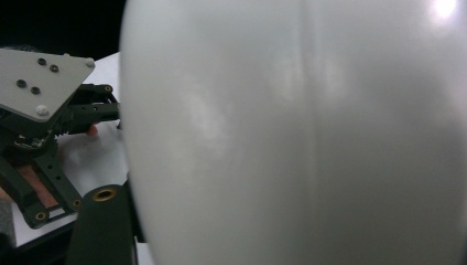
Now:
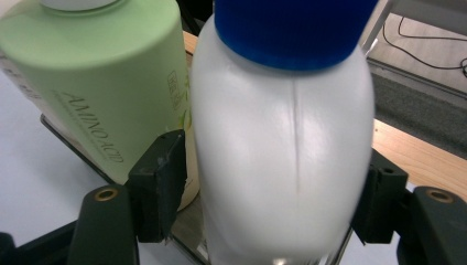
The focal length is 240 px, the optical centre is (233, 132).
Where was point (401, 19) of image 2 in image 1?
out of view
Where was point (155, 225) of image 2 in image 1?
moved
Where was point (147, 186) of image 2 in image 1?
moved
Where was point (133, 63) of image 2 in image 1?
out of view
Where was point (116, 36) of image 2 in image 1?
out of view
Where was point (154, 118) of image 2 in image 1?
out of view
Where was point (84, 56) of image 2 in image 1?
out of view
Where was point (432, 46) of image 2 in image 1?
out of view
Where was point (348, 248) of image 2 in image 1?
out of view
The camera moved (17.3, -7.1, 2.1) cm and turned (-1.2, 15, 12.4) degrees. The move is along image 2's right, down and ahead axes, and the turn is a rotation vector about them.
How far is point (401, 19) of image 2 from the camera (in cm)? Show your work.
Same point in image 1: out of view, so can't triangulate
Depth by eye ≈ 169.2 cm
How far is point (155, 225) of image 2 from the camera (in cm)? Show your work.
Same point in image 1: it moved, so can't triangulate
Depth by eye ≈ 7.2 cm
